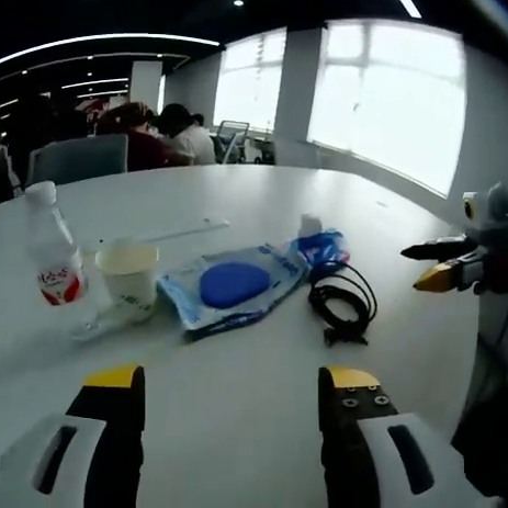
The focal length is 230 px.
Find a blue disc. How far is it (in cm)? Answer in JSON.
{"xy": [227, 283], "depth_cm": 31.9}
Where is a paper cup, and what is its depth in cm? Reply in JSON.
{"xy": [135, 294], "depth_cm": 23.7}
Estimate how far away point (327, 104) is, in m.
2.219
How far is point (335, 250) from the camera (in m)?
0.396
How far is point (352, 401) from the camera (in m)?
0.069
